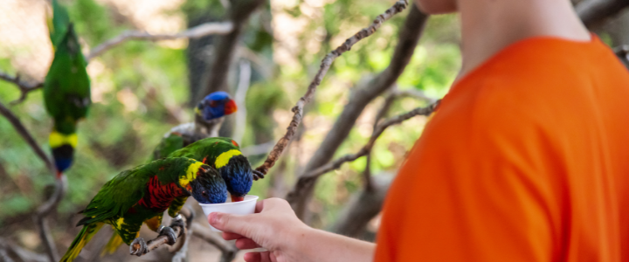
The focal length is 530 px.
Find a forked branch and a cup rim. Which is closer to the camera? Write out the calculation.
Forked branch: at (369, 143), depth ≈ 78.3 cm
Cup rim: at (233, 203), depth ≈ 54.1 cm
Depths: 54.1 < 78.3
Closer: cup rim
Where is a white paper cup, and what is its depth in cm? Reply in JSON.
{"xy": [231, 208], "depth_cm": 54.5}
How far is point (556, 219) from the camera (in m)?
0.36
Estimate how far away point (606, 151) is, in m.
0.37
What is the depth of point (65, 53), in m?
0.96
